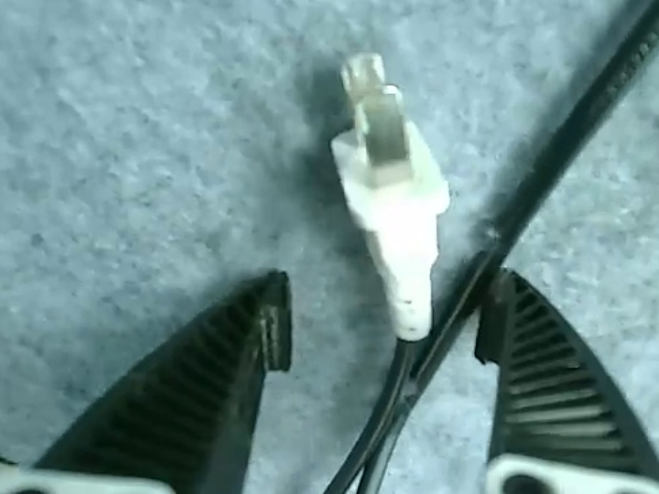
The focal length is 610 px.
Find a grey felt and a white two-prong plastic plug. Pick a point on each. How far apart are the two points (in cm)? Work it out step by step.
Grey felt: at (122, 31), depth ≈ 9.6 cm
White two-prong plastic plug: at (396, 190), depth ≈ 9.2 cm
Offset across the image ≈ 4.9 cm
Depth offset = 9.6 - 9.2 = 0.4 cm
Distance = √(offset across the image² + depth offset²) = √(4.9² + 0.4²) = 4.9 cm
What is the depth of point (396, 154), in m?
0.090
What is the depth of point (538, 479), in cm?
7.5
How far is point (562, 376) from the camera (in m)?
0.090
